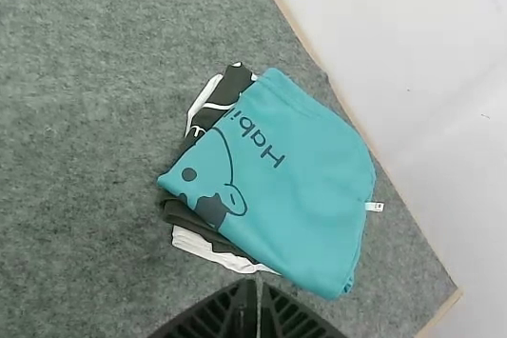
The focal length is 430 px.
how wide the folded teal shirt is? I'd say 13.9 centimetres.
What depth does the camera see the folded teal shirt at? I'd say 31.7 centimetres.
